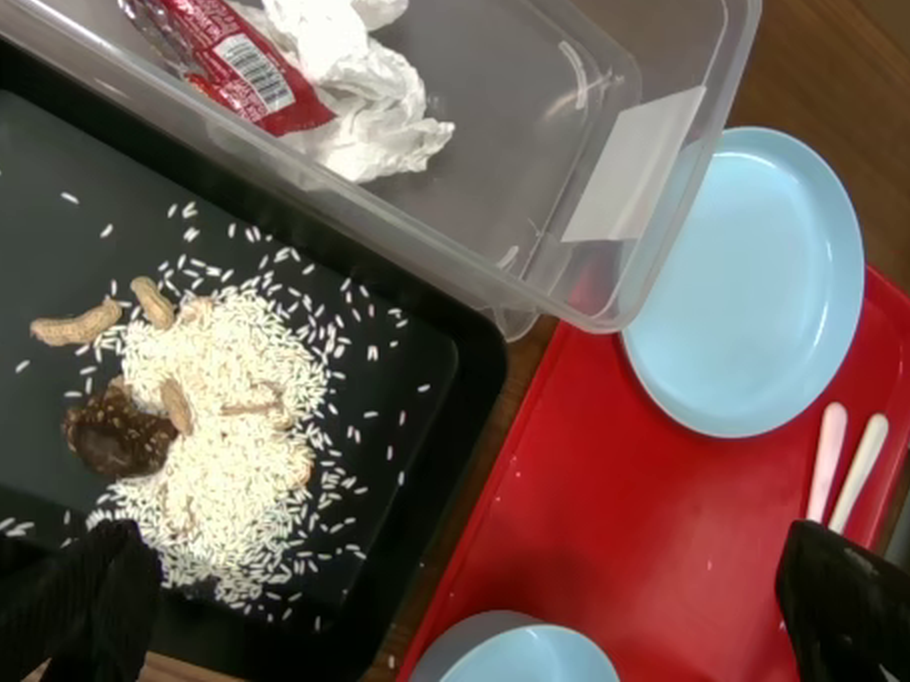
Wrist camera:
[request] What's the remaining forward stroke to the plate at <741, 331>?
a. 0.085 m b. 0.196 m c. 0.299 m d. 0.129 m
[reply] c
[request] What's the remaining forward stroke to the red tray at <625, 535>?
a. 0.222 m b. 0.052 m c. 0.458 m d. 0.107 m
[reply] a
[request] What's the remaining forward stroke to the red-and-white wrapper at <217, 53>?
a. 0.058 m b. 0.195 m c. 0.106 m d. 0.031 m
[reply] b
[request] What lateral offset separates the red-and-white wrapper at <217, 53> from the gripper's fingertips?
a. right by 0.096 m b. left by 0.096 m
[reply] b
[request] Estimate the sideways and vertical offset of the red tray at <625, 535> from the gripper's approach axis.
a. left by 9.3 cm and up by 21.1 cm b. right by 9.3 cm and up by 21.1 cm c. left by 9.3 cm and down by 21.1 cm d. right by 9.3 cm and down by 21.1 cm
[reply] d
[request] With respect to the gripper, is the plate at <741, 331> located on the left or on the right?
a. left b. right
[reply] b
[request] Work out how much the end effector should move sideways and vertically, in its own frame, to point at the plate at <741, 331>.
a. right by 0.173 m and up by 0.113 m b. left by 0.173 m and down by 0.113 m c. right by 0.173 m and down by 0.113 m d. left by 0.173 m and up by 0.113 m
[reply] c
